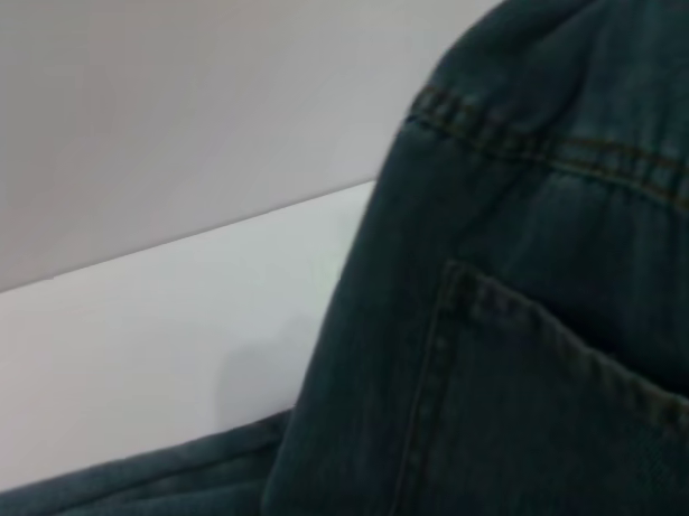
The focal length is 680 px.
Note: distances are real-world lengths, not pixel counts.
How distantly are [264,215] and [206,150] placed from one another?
0.080m

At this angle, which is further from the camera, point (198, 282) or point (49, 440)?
point (198, 282)

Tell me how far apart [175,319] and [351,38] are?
20.7 centimetres

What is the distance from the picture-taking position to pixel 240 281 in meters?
0.378

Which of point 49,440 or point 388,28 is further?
point 388,28

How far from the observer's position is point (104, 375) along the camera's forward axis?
29.4 cm

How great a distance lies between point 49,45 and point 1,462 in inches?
6.45

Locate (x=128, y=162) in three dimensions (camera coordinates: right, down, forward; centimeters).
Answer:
(-10.8, -4.8, 34.1)

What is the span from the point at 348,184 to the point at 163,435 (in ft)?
0.932

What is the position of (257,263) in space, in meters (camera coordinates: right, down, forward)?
(-0.051, 0.003, 0.397)

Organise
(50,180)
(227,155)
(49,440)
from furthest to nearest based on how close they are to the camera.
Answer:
(227,155) → (50,180) → (49,440)

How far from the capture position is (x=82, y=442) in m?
0.260

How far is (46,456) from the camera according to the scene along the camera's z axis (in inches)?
9.87

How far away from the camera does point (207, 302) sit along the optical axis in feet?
1.165

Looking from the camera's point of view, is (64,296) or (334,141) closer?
(64,296)

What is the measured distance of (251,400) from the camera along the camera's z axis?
0.300 meters

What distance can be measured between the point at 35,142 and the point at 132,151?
0.052 m

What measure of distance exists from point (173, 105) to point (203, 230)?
93 mm

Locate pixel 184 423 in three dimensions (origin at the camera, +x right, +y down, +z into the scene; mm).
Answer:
(-66, 68, 280)

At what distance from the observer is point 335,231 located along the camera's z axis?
45.4 cm

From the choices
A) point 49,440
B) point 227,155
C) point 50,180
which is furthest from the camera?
point 227,155

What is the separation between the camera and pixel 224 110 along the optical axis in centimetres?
37.4

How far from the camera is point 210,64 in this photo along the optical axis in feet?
1.145
